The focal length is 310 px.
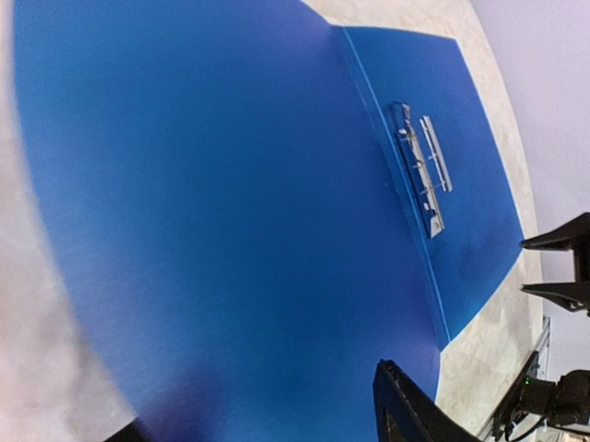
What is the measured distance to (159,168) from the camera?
0.153 m

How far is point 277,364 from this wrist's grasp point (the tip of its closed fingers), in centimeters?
9.1

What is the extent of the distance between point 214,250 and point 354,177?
0.114 meters

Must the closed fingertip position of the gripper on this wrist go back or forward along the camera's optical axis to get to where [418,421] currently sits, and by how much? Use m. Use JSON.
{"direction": "back", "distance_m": 0.034}

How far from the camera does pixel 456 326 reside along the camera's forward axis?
278mm

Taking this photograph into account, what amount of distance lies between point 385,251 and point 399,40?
8.65 inches

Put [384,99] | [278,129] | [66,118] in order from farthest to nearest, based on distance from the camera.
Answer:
[384,99] > [278,129] > [66,118]

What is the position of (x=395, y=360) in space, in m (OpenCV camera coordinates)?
(0.082, 0.117, 0.226)

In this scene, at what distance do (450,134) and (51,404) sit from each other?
0.401 m

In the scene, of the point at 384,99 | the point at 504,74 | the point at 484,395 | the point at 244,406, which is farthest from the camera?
the point at 504,74

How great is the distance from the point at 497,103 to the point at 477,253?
0.918 feet

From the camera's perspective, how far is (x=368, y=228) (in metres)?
0.223

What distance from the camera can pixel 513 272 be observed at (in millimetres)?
380

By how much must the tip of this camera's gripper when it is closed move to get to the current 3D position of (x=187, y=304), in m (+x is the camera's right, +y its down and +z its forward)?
(-0.055, -0.006, 0.060)

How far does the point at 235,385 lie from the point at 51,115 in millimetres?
179

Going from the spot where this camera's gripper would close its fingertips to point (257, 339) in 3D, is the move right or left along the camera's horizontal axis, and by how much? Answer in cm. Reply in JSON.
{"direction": "left", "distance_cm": 2.1}

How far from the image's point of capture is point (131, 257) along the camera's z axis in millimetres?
141

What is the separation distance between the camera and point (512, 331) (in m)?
0.371

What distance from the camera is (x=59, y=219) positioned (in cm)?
12.4

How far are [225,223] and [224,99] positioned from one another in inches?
2.89

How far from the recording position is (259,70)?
190 mm

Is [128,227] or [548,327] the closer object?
[128,227]

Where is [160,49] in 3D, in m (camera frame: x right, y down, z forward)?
(-0.078, -0.098, 0.156)

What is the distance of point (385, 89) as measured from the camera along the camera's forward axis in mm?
254

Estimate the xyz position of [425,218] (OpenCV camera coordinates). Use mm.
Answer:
(116, 3, 259)

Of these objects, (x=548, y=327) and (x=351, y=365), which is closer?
(x=351, y=365)

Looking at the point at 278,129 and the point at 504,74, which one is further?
the point at 504,74
